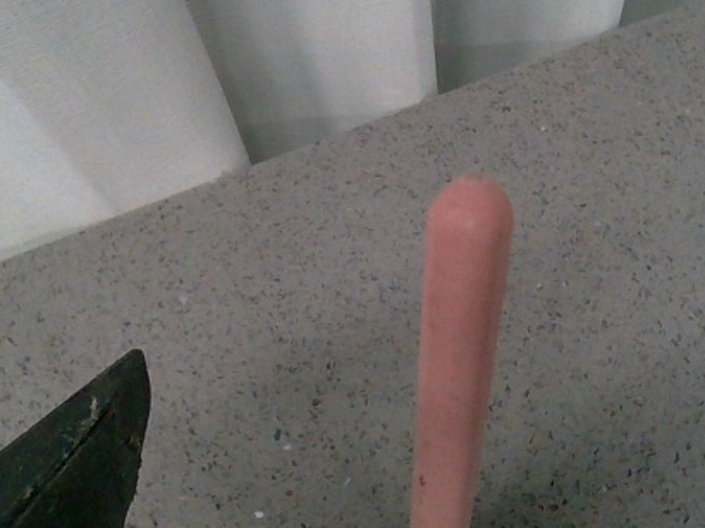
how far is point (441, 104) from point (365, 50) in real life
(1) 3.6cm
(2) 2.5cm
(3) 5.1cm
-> (3) 5.1cm
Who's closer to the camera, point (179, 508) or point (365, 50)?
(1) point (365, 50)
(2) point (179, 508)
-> (2) point (179, 508)
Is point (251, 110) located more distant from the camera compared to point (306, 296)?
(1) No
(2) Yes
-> (2) Yes
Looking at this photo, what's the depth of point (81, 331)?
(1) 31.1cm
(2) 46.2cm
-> (1) 31.1cm
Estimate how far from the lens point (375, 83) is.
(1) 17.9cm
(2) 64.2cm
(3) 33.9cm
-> (3) 33.9cm
